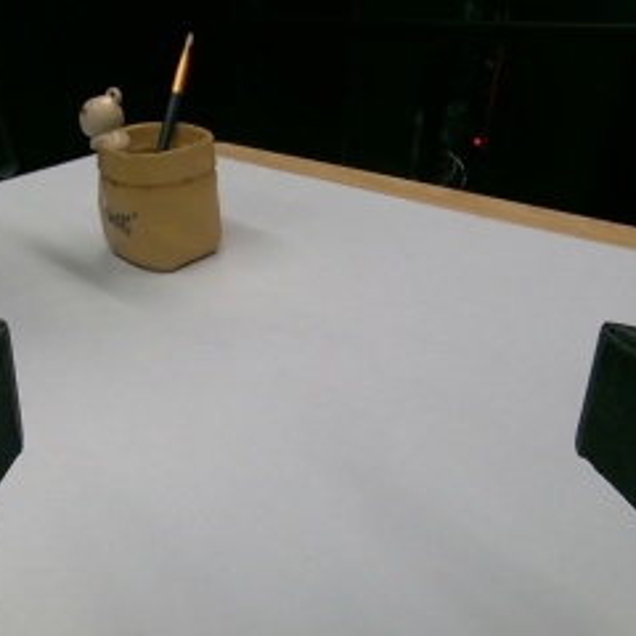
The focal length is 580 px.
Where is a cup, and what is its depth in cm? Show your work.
Location: (157, 192)
Edges: (98, 202), (214, 191)
Size in the image = √((214 − 98)² + (202 − 191)²) = 117 px
Physical size ≈ 7.6 cm
Distance from the camera = focal length × physical size ÷ size in the image = 580 × 7.6 ÷ 117 = 37.7 cm
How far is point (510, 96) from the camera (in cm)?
177.9
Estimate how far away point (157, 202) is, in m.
0.348
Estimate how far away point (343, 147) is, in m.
1.529
